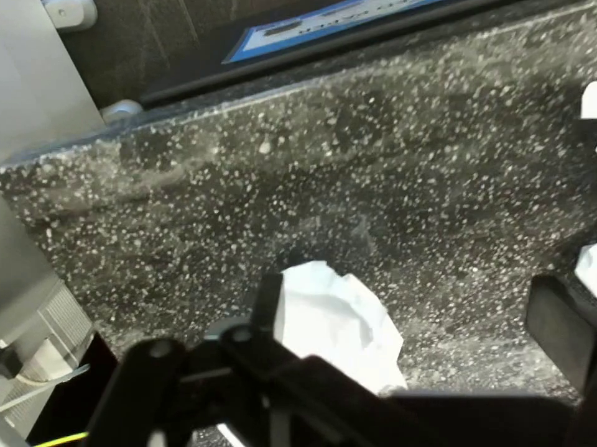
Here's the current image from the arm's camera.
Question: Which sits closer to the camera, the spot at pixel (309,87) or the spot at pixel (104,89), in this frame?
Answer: It looks like the spot at pixel (309,87) is nearer.

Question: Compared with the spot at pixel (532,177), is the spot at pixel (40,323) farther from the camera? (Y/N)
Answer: Y.

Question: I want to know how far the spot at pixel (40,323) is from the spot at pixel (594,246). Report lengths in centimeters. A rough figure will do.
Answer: Looks like 65 centimetres.

